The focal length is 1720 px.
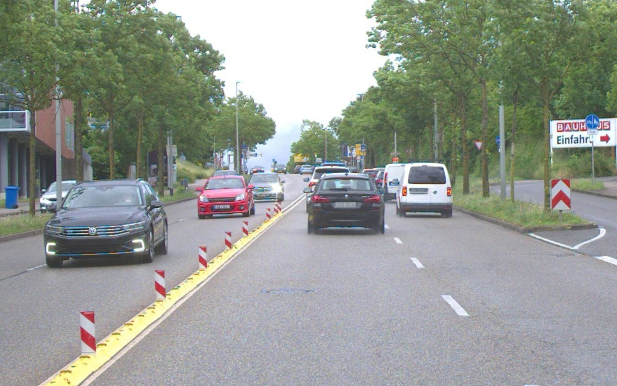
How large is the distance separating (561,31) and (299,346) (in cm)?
3032

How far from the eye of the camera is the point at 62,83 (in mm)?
54330

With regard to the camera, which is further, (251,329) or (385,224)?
(385,224)

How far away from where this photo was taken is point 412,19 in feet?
208

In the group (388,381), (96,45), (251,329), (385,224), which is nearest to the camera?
(388,381)

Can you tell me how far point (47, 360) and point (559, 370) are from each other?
4.17m

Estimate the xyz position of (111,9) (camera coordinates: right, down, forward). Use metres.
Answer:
(-7.48, -6.91, 65.35)

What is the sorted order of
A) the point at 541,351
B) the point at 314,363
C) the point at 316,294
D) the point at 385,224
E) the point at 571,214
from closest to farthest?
1. the point at 314,363
2. the point at 541,351
3. the point at 316,294
4. the point at 385,224
5. the point at 571,214

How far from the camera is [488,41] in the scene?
62586 millimetres

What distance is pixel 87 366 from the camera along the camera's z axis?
1374 centimetres

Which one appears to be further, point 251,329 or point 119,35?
point 119,35

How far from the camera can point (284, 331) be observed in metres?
16.7

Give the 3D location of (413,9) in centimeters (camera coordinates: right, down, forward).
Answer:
(387, -674, 6340)

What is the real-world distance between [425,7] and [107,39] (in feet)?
44.9

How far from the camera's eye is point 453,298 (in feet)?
67.8

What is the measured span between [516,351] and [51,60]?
130ft

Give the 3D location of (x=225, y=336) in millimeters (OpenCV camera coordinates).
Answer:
(-789, 1358, 16441)

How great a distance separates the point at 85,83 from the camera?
2212 inches

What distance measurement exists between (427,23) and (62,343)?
157 ft

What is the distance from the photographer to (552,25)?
4458 centimetres

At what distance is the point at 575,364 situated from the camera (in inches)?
552

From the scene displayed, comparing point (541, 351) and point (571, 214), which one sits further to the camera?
point (571, 214)

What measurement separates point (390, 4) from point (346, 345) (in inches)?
2387
